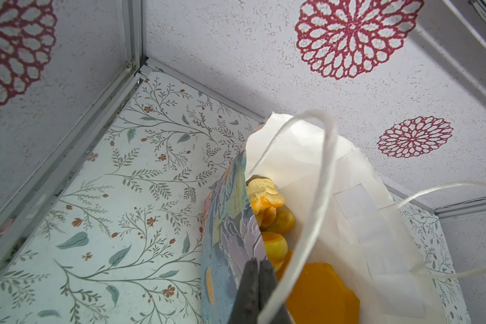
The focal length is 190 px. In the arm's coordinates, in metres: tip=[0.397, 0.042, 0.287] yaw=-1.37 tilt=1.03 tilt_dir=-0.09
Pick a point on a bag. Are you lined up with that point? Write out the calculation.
Bag: pixel (369, 226)
Where the gripper would land if it went straight down: (182, 274)
Gap right in the image ≈ 0.166 m
Gap up in the image ≈ 0.042 m
Image right, in the arm's axes = (cos(yaw), sin(yaw)) = (cos(-1.37), sin(-1.37)) = (0.199, -0.980)
Image up, in the arm's axes = (-sin(yaw), cos(yaw)) = (0.980, 0.199)
Move = gap right × image right + gap up × image up = 0.166 × (0.199, -0.980) + 0.042 × (0.980, 0.199) = (0.074, -0.154) m
New position = tip + move = (0.397, 0.042) + (0.074, -0.154) = (0.471, -0.112) m
Length of the move = √(0.074² + (-0.154)²) = 0.171 m
Lined up (within 0.02 m)? 0.171 ≥ 0.02, so no
